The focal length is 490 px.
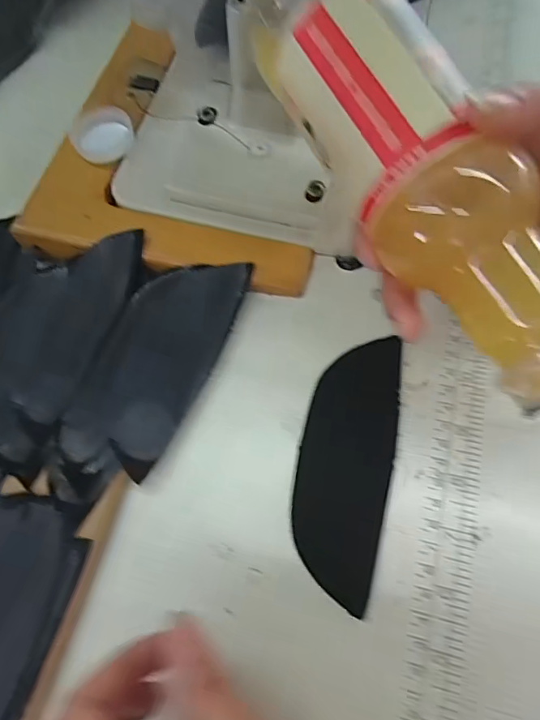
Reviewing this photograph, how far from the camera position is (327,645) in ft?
0.70

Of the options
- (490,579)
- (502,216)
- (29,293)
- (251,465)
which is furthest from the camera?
(29,293)

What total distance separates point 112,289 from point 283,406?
0.12 m

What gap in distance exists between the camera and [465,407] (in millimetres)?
252

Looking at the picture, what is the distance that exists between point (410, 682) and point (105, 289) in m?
0.25

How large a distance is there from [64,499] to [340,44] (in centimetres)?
23.9

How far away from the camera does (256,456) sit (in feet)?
0.83

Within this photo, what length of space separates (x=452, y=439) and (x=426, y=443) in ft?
0.04

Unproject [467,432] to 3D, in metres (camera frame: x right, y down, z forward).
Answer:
(0.099, 0.036, 0.246)

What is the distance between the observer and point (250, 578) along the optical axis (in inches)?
9.14

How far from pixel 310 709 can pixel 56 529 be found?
0.467ft

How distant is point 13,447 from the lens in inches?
10.39

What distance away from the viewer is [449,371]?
0.856 ft

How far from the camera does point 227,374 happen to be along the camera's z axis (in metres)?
0.27

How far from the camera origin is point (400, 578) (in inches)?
8.75

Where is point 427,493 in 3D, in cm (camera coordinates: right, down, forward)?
(7.6, 6.4, 23.7)

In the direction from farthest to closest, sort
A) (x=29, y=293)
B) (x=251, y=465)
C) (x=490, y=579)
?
(x=29, y=293), (x=251, y=465), (x=490, y=579)

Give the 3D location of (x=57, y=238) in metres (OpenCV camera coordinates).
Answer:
(-0.134, -0.076, 0.311)

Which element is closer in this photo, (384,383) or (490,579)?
(490,579)

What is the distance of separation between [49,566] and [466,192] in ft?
0.80

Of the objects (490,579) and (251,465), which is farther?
(251,465)

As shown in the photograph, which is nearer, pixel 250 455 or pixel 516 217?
pixel 516 217

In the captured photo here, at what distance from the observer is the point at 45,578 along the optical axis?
234 millimetres
